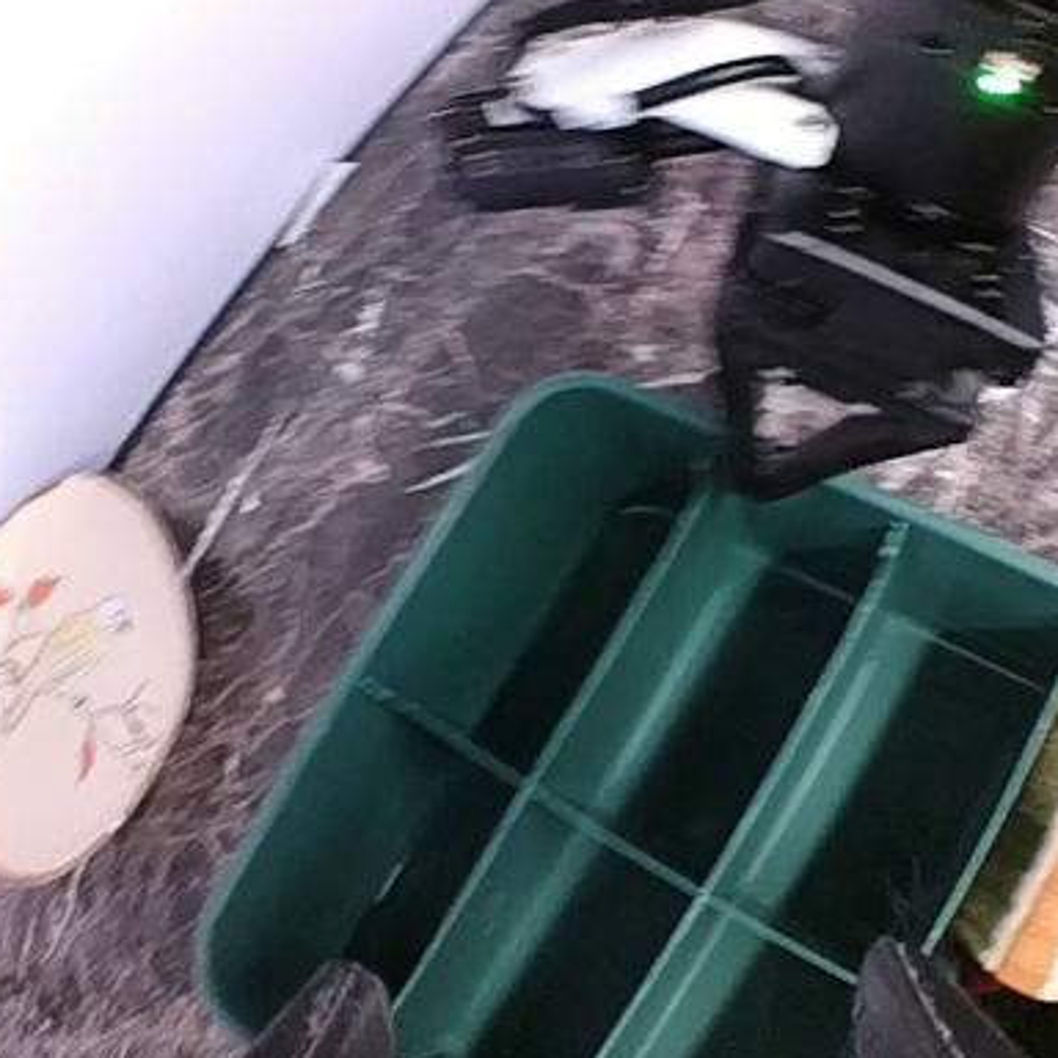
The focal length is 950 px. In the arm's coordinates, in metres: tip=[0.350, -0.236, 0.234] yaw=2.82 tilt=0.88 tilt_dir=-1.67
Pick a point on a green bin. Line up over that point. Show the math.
Green bin: at (665, 739)
Spot straight below the gripper: (778, 945)
Gap right in the image ≈ -0.042 m
Gap up in the image ≈ 0.070 m
Image right, in the arm's axes = (cos(yaw), sin(yaw)) = (cos(2.82), sin(2.82)) = (-0.949, 0.316)
Image up, in the arm's axes = (-sin(yaw), cos(yaw)) = (-0.316, -0.949)
Move = gap right * image right + gap up * image up = -0.042 * (-0.949, 0.316) + 0.070 * (-0.316, -0.949) = (0.018, -0.080) m
Goal = tip + move = (0.350, -0.236) + (0.018, -0.080) = (0.368, -0.316) m
Distance to move = sqrt(0.018^2 + (-0.080)^2) = 0.082 m
Lined up to begin with (within 0.02 m)? 0.082 >= 0.02, so no
